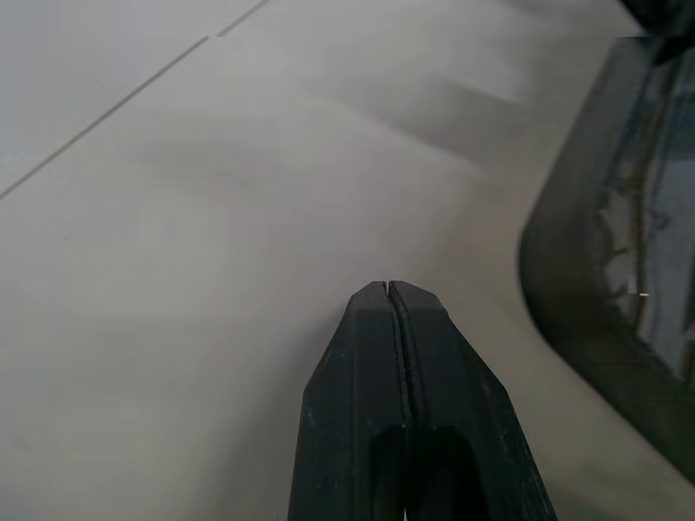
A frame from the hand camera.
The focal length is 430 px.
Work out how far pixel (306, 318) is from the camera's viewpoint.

103 millimetres

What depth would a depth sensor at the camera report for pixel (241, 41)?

152 millimetres

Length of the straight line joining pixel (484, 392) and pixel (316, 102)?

105 millimetres

